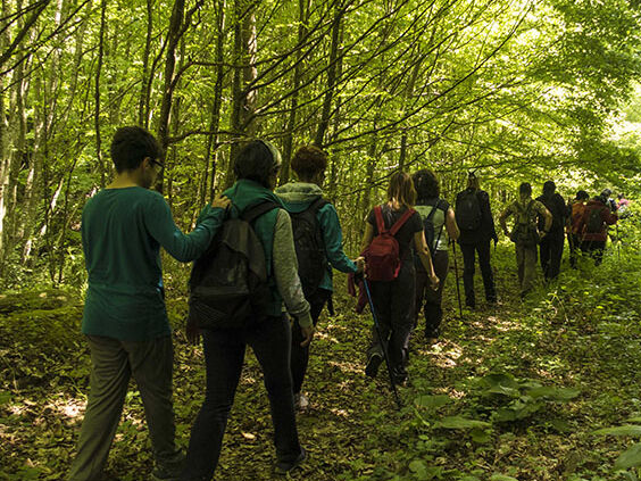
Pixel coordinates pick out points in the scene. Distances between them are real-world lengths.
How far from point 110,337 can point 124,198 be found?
79cm

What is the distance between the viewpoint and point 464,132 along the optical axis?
1332cm

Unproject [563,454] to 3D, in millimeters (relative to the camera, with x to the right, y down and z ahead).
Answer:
(1782, 1569, 3385)

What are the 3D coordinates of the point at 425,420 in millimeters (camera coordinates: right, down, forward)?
(873, 1475, 3938)

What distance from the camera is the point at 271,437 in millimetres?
4060

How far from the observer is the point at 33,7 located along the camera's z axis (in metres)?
4.04

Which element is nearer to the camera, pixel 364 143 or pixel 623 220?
pixel 364 143

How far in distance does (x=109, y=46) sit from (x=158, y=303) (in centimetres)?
1041

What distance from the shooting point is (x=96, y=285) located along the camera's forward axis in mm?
2994

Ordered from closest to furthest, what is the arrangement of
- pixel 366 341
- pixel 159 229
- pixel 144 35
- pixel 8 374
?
1. pixel 159 229
2. pixel 8 374
3. pixel 366 341
4. pixel 144 35

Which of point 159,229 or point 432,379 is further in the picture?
point 432,379

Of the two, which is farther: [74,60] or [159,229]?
[74,60]

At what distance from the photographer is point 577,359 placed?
5.38 meters

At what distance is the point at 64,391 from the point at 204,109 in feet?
21.8

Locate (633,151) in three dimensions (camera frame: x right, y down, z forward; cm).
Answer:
(519, -147, 752)

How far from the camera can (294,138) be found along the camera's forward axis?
982cm

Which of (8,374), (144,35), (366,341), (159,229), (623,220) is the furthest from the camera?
(623,220)

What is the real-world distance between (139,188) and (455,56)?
7.90 m

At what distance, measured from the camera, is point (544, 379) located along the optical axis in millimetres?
4836

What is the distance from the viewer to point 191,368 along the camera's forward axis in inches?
211

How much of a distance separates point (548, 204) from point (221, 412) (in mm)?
8125

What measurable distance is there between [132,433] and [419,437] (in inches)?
85.5

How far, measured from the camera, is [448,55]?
9.07 meters
